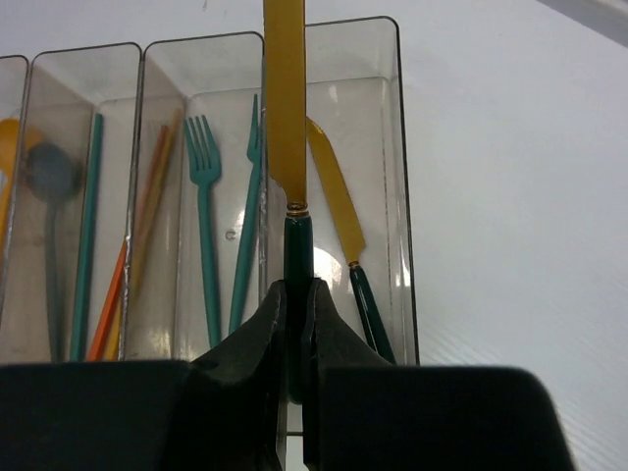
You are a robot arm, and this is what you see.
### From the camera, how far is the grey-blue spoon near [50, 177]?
approx. 262 mm

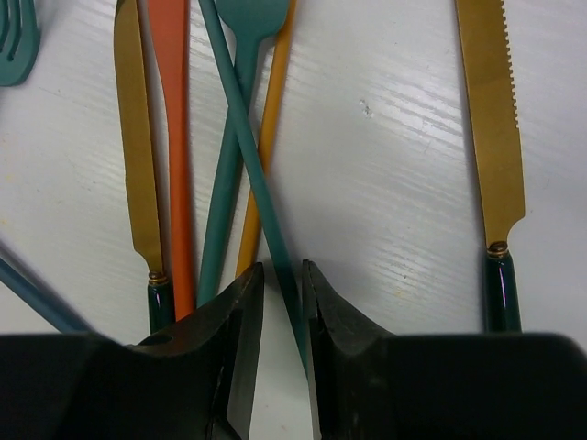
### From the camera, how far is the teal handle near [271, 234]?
approx. 141 mm

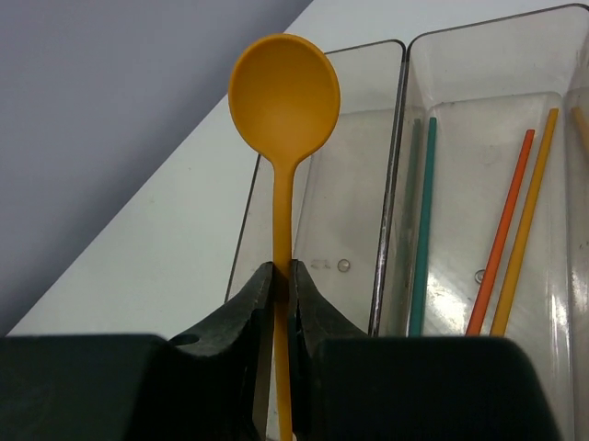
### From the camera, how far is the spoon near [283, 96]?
approx. 132 mm

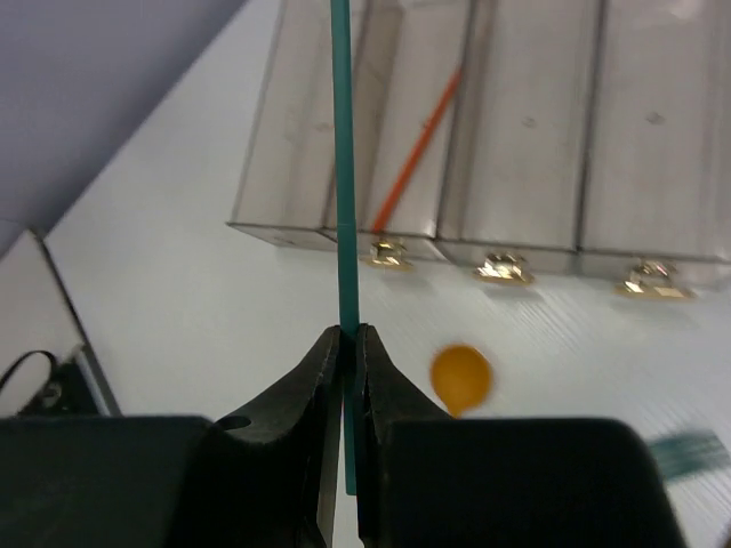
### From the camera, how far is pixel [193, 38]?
approx. 477 mm

